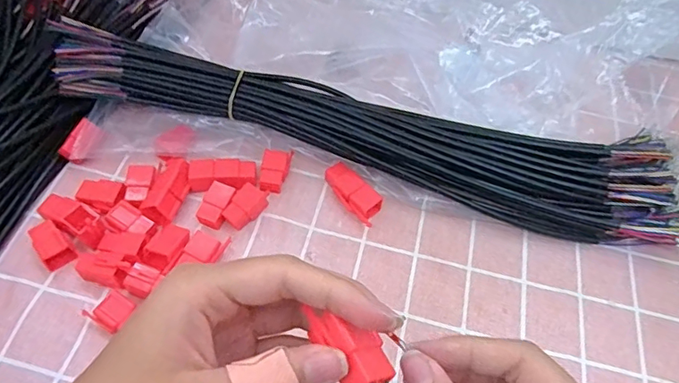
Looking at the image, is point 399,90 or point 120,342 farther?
point 399,90

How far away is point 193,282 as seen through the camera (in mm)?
180

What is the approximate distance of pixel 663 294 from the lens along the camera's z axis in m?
0.36

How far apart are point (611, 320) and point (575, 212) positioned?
0.08 m

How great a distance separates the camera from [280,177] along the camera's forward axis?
38.5 cm

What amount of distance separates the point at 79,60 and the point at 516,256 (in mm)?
367

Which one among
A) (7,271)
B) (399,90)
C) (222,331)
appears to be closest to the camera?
(222,331)

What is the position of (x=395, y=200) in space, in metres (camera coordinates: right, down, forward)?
(0.043, 0.007, 0.391)

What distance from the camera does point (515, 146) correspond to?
39.5 centimetres

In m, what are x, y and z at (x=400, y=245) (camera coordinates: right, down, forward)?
(0.045, 0.040, 0.374)

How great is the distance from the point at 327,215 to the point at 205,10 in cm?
22.4

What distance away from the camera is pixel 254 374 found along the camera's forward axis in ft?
0.57

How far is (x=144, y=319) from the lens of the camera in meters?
0.18

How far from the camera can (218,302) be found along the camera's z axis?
183mm

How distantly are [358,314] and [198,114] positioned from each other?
0.928 feet

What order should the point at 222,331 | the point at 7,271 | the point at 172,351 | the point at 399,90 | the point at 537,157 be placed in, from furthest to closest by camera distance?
the point at 399,90 → the point at 537,157 → the point at 7,271 → the point at 222,331 → the point at 172,351

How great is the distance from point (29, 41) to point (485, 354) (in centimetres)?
42.3

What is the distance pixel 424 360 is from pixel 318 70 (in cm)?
30.4

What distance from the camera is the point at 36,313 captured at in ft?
1.07

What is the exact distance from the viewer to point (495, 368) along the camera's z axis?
0.19 metres

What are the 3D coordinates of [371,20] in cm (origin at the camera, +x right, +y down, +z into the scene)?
(3.1, -16.9, 49.9)

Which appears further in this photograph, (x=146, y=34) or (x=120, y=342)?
(x=146, y=34)

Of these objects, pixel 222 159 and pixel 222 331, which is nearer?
pixel 222 331
